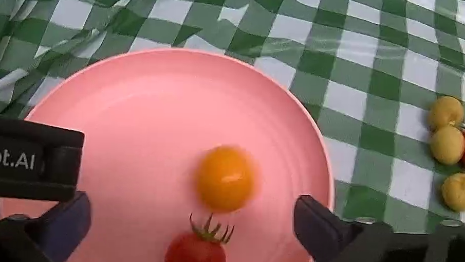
Q1. Which direction, left or right, is a sideways-moving arm going if it passes over the yellow fruit located at (x=449, y=141) before the cherry tomato located at (x=195, y=257)?
A1. left

Q2. With pixel x growing to the right, is the x of the yellow fruit located at (x=449, y=141) minus the x of the orange located at (x=226, y=178) positive or negative?
A2. positive

